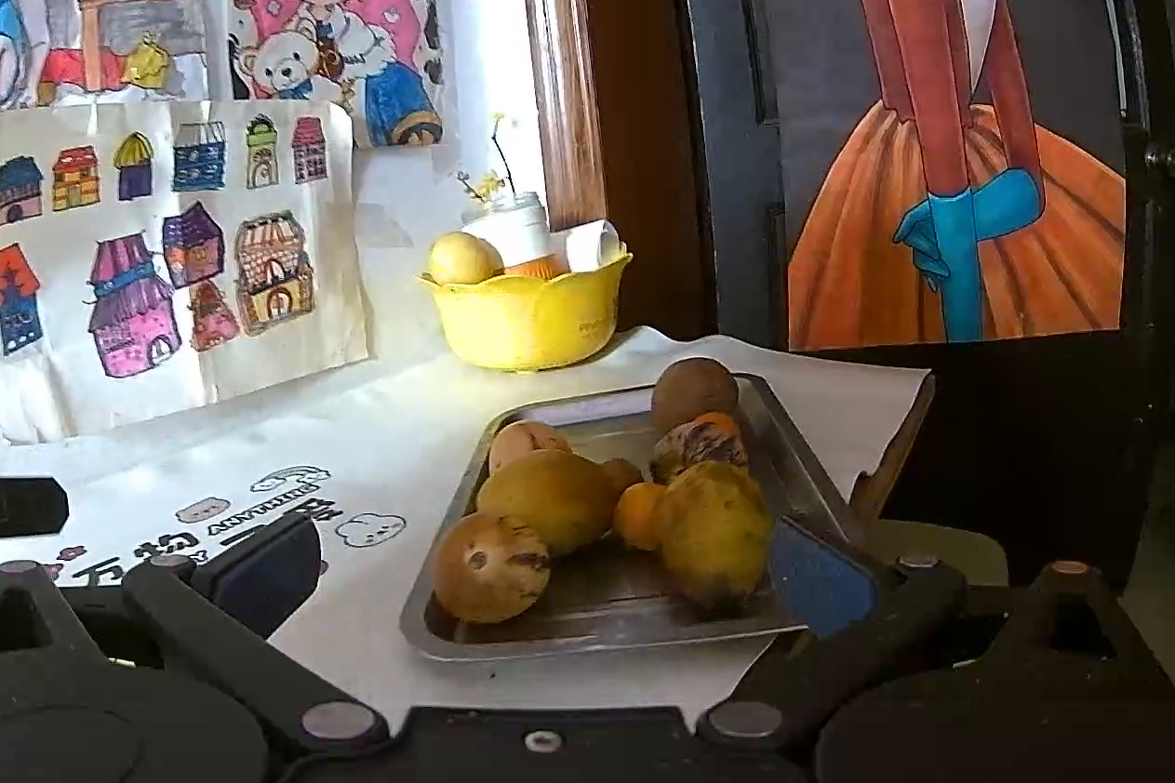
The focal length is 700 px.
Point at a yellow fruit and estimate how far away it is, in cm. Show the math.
Location: (460, 259)
Edge pixels: (429, 258), (500, 258)
Size in pixels = 500 - 429 = 71 px
True size: about 6.2 cm
Depth = focal length * true size / size in pixels = 700 * 6.2 / 71 = 61.1 cm
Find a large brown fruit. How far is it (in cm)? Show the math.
Location: (491, 565)
Edge pixels: (481, 623), (499, 517)
Size in pixels = sqrt((499 - 481)^2 + (623 - 517)^2) = 108 px
True size: about 4.6 cm
Depth = focal length * true size / size in pixels = 700 * 4.6 / 108 = 29.8 cm
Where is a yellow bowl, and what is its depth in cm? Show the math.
Location: (513, 322)
Edge pixels: (441, 327), (616, 305)
Size in pixels = sqrt((616 - 441)^2 + (327 - 305)^2) = 176 px
True size: about 16.6 cm
Depth = focal length * true size / size in pixels = 700 * 16.6 / 176 = 66.0 cm
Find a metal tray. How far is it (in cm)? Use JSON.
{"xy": [606, 599], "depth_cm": 29.3}
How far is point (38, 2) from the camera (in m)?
0.384
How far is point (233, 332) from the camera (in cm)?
55.9
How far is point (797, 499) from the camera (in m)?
0.335
